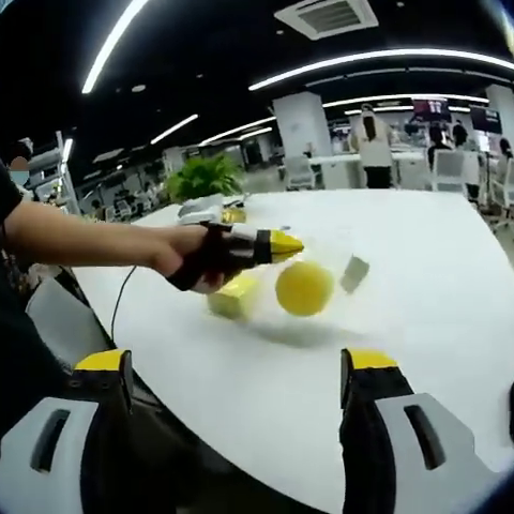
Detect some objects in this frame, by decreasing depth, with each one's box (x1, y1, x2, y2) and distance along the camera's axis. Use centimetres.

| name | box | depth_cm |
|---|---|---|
| white office chair | [284, 156, 316, 191] | 328.8 |
| white office chair | [395, 160, 432, 191] | 205.8 |
| green potted plant | [165, 154, 242, 202] | 93.6 |
| yellow box | [222, 208, 246, 224] | 86.3 |
| yellow box | [208, 271, 259, 319] | 37.4 |
| white office chair | [26, 278, 110, 373] | 33.0 |
| yellow ball | [275, 261, 334, 316] | 27.1 |

